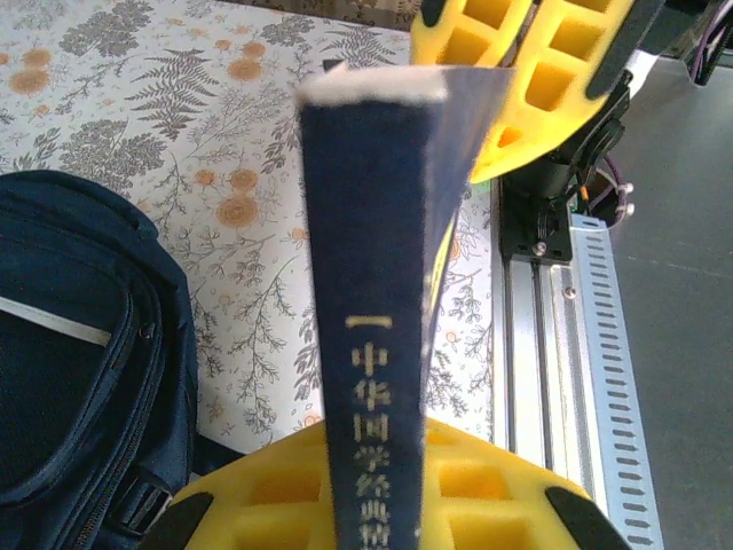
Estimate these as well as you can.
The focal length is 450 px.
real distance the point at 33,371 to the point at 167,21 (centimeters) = 50.8
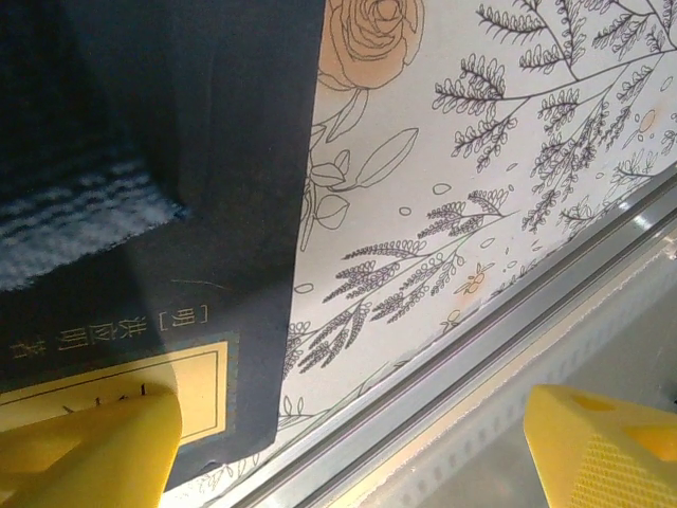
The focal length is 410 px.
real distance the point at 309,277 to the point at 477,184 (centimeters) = 5.9
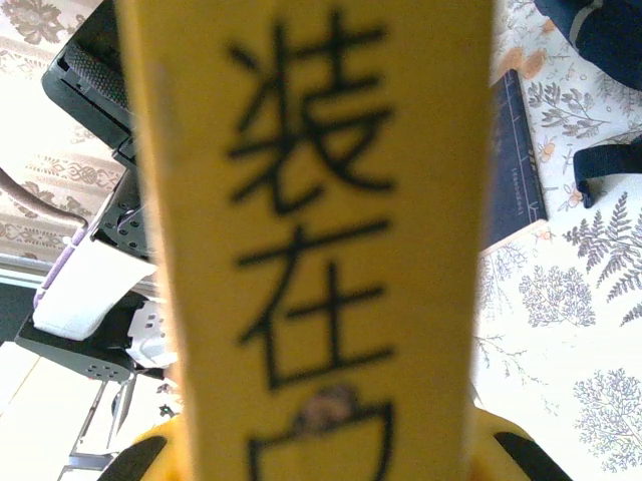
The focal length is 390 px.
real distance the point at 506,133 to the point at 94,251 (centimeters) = 38.3
